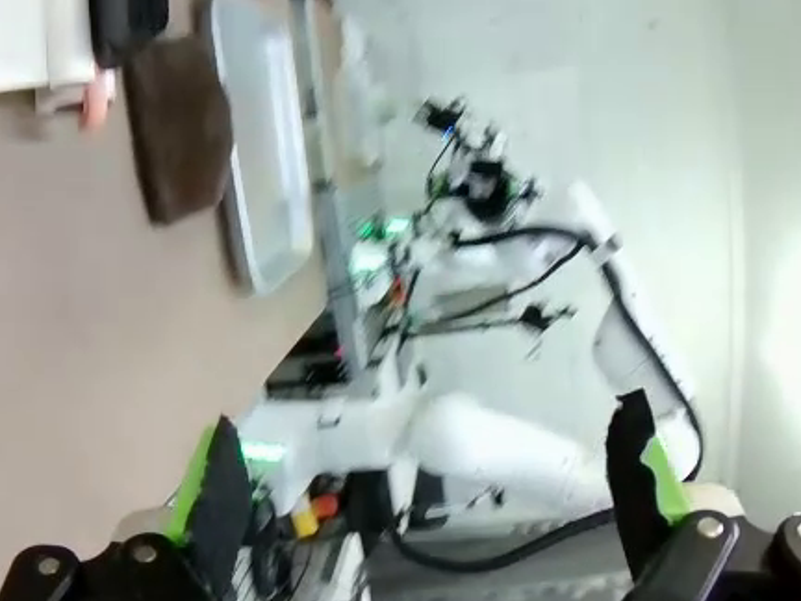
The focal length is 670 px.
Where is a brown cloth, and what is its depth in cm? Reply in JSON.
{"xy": [178, 108], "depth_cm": 62.3}
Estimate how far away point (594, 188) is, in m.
3.937
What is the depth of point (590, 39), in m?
3.823
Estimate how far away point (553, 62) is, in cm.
390.4
